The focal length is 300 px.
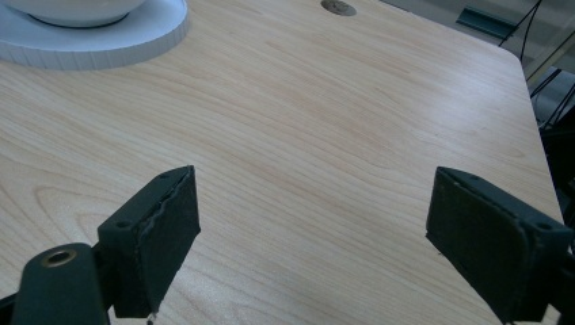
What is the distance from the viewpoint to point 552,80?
1347mm

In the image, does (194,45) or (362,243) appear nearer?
(362,243)

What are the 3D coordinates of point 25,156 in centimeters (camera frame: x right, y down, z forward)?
(-14.3, -0.3, 16.0)

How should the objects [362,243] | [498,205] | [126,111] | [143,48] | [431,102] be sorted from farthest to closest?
[431,102] → [143,48] → [126,111] → [362,243] → [498,205]

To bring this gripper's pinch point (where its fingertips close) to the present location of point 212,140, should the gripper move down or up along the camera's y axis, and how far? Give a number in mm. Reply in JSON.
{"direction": "up", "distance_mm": 21}

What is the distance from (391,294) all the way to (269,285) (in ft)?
0.209

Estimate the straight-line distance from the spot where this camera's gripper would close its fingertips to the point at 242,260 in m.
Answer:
0.064

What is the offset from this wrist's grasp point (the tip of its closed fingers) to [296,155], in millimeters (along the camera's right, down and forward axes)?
(-3, -11, 89)

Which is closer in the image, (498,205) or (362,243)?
(498,205)

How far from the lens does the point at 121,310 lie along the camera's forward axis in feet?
0.220

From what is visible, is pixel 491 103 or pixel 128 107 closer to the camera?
pixel 128 107

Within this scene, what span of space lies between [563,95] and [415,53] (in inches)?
57.02

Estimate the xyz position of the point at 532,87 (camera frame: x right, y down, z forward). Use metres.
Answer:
(1.089, -0.333, 1.299)

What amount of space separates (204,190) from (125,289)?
10.5 cm

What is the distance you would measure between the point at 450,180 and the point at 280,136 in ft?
0.452

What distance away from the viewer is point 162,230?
75 mm

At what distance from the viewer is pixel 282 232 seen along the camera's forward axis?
0.162 m

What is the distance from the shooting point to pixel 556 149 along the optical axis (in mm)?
1005

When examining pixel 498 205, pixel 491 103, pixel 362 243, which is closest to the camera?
pixel 498 205

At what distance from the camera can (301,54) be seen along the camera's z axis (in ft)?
0.950

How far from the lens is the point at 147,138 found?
7.27 inches

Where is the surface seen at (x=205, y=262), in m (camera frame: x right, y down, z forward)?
(-0.040, 0.049, 0.143)

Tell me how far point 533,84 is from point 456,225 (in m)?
1.639

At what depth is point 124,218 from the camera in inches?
2.63

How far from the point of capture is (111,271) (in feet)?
0.209

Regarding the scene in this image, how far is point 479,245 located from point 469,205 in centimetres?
1.1

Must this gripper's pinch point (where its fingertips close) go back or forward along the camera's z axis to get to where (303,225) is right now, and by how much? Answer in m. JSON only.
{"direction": "forward", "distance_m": 0.055}
